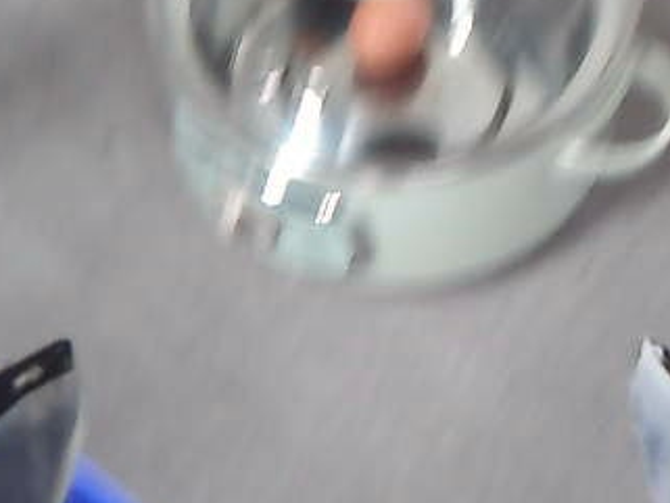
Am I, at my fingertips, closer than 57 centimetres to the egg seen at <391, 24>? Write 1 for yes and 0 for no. 1
